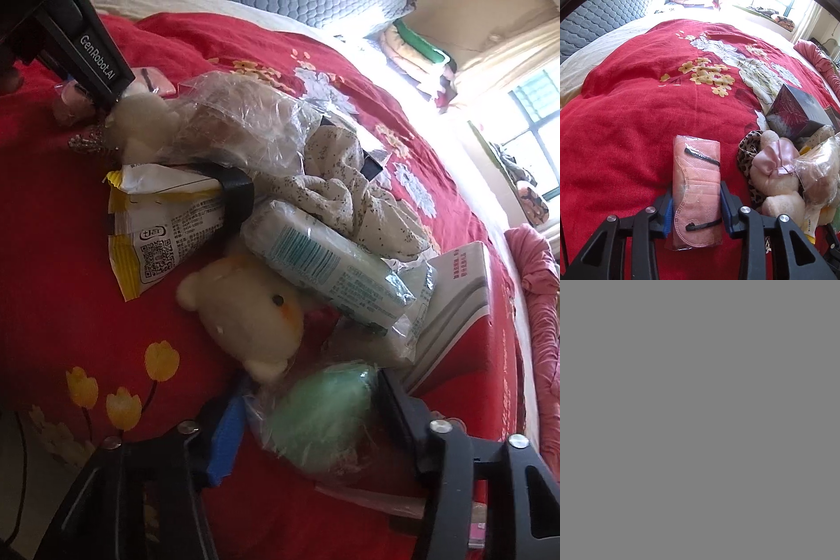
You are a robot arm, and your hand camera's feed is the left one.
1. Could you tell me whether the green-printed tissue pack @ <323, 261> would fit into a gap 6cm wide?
yes
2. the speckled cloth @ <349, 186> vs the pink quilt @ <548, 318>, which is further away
the pink quilt
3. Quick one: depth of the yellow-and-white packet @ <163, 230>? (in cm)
approximately 9.7cm
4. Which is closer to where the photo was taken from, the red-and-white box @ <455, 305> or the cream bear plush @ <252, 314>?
the cream bear plush
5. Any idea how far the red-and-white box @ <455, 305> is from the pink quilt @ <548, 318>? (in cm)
approximately 90.8cm
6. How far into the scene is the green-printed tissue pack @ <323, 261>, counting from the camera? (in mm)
approximately 99mm
